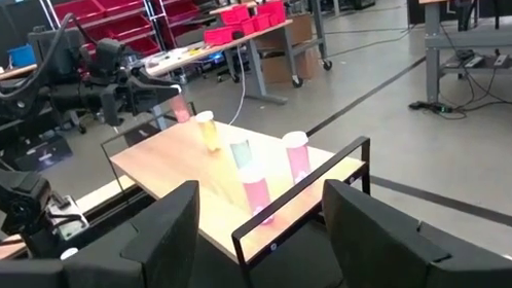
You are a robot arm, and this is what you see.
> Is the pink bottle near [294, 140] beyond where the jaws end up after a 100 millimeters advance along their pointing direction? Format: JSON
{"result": true}
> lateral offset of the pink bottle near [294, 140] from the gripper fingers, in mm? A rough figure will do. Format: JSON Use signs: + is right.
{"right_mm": 62}
